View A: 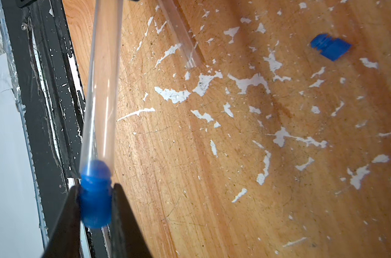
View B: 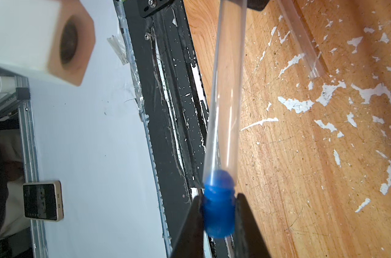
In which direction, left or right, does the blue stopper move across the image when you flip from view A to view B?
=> right
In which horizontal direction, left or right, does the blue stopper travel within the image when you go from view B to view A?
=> left
